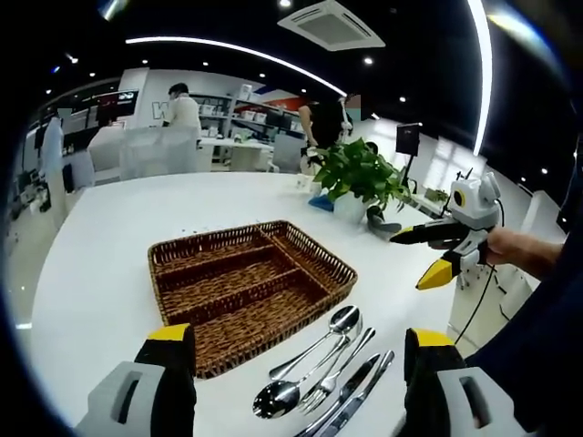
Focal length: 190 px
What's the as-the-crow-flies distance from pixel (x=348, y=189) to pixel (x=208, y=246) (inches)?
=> 20.6 in
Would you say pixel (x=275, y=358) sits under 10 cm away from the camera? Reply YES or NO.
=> NO
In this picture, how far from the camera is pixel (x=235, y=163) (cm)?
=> 307.0 cm
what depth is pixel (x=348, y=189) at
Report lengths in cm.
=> 68.9 cm
